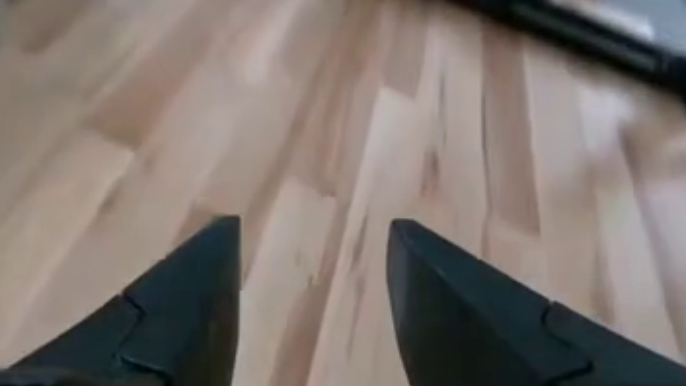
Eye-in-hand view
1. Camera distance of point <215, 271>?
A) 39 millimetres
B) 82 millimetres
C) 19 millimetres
B)
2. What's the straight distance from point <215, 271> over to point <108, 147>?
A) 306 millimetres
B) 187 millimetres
A)
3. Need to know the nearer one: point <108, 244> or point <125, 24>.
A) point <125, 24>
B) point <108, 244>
B)
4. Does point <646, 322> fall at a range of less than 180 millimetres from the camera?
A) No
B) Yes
A)
